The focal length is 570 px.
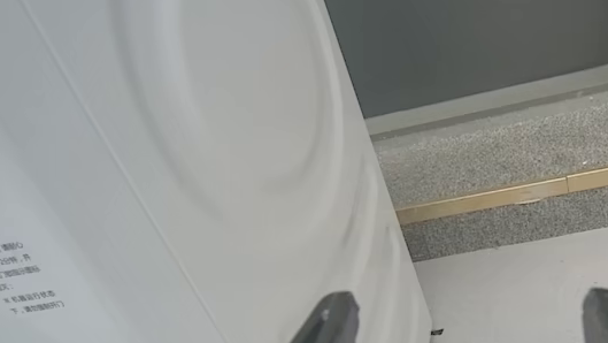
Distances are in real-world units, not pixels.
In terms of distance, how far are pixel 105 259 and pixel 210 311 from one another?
0.08m

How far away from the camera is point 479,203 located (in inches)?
36.35

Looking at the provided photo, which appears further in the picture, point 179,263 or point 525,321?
point 525,321

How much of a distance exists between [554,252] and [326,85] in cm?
51.8

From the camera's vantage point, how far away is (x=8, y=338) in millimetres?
327

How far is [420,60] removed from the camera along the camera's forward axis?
1.11 m

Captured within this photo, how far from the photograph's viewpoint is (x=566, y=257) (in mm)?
843

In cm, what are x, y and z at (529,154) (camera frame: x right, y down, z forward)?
(39.2, -3.4, 95.3)

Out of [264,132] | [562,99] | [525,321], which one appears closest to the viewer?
[264,132]

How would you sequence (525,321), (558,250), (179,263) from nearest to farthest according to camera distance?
(179,263) < (525,321) < (558,250)

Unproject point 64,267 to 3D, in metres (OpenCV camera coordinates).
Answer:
(-0.105, 0.045, 0.291)

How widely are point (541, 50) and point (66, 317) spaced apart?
0.96 metres

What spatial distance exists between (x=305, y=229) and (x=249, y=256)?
0.291 ft

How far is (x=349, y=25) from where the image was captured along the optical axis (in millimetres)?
1121

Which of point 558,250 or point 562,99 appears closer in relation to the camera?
point 558,250

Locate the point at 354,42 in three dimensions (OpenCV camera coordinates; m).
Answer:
(0.098, -0.249, 1.134)

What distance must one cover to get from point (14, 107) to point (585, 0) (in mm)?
971

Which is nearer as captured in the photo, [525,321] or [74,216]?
[74,216]

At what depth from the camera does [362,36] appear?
112.3 cm

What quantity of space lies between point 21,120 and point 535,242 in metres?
0.82

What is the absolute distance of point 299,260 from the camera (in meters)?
0.47

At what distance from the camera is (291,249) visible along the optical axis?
0.47 meters

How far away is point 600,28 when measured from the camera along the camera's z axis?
979 mm
